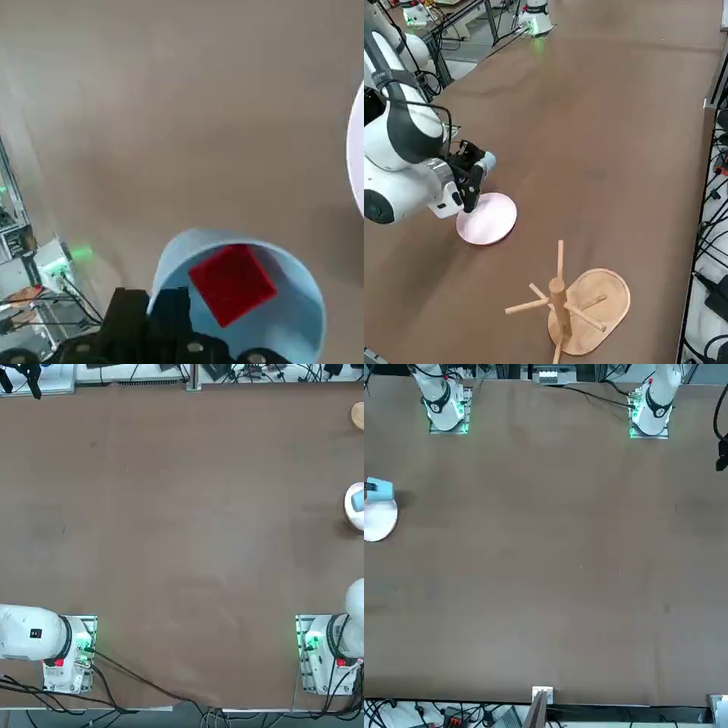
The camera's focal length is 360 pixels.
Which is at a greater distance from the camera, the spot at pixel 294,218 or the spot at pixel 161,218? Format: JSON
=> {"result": "spot at pixel 161,218"}
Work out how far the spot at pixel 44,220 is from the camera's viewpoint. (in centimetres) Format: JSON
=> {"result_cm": 149.3}
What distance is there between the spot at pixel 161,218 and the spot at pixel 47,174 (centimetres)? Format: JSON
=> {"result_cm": 71.7}
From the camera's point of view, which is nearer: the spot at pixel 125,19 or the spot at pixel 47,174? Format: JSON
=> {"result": "spot at pixel 125,19"}
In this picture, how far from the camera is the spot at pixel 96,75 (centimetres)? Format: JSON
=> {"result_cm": 57.8}
